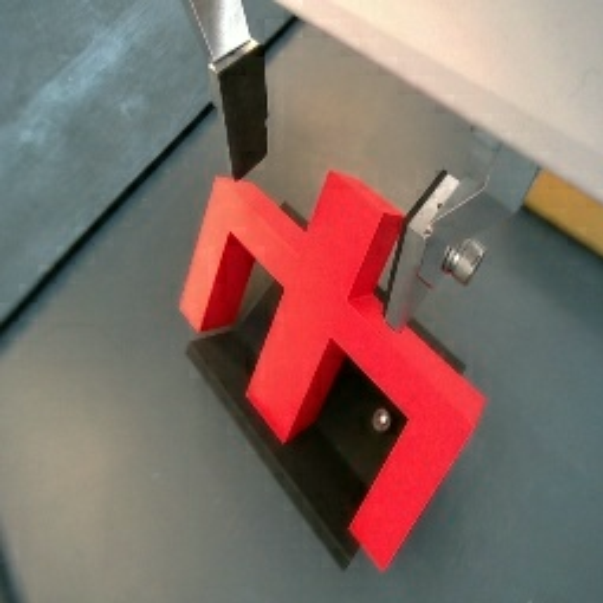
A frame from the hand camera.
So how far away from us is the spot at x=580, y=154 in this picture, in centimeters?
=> Approx. 6.1 cm
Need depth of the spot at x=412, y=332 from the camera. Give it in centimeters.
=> Approx. 17.2 cm
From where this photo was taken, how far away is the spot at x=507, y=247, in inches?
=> Approx. 9.5 in
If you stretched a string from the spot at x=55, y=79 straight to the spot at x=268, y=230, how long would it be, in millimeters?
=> Approx. 222 mm
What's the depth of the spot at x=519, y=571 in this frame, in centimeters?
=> Approx. 18.0 cm
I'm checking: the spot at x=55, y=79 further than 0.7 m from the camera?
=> No
